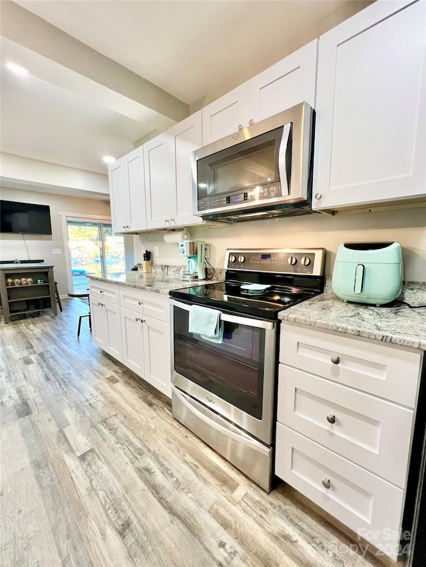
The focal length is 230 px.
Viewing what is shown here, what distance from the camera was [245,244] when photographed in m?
1.86

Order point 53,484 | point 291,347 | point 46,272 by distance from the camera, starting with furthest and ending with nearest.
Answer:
1. point 46,272
2. point 53,484
3. point 291,347

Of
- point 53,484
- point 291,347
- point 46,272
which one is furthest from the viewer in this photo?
point 46,272

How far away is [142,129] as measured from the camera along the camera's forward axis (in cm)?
282

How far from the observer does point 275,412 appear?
1080 mm

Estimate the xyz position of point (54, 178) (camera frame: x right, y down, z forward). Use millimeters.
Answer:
(-2871, -1910, 4191)

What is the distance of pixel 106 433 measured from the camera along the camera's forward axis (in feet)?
5.01

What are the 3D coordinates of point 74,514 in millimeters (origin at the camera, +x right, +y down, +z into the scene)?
(-632, 1052, 1051)

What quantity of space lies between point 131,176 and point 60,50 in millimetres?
1017

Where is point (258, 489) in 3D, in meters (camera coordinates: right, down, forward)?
(0.23, 1.05, 1.17)

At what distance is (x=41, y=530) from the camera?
39.0 inches

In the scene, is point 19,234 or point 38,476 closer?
point 38,476

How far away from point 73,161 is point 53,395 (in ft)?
12.8

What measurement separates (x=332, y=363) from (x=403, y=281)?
66 cm

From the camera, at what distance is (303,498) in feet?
3.67

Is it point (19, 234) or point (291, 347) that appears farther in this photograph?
point (19, 234)

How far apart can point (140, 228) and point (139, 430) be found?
1.83m

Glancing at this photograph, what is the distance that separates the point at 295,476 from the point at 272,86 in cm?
199

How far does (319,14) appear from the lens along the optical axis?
139 centimetres

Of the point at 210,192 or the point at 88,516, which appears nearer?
the point at 88,516

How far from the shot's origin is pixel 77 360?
100 inches

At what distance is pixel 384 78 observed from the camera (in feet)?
3.14

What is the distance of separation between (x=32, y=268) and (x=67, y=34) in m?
3.76
